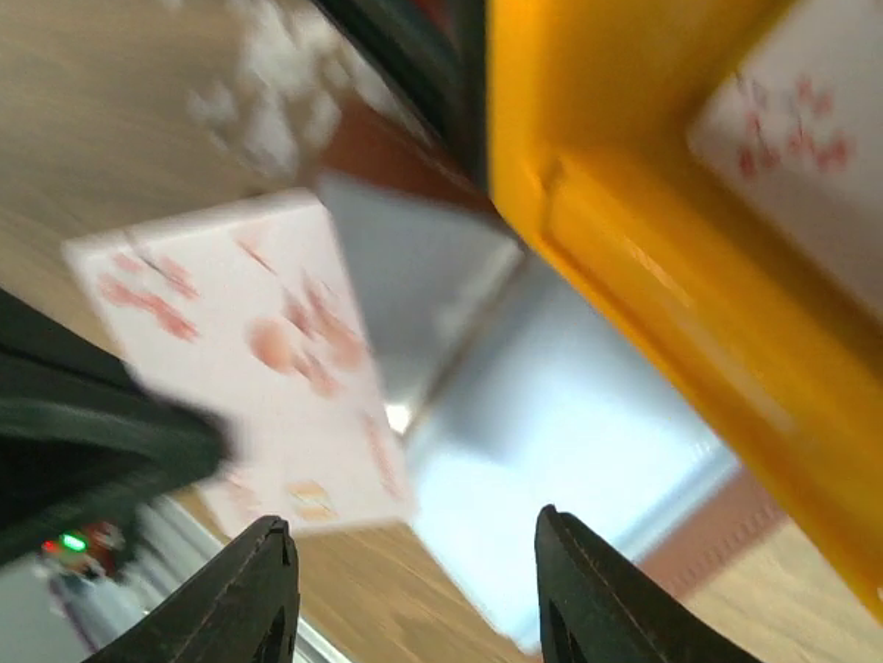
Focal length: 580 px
**Question:** How far ahead of the fingertips, in the direction they point, is the card at (227, 302)? (Unit: mm) Number only.
**Answer:** 39

**Question:** left/right + up/down from the gripper's centerline to the card at (227, 302)
(Unit: mm)
**Answer:** left by 39; up by 28

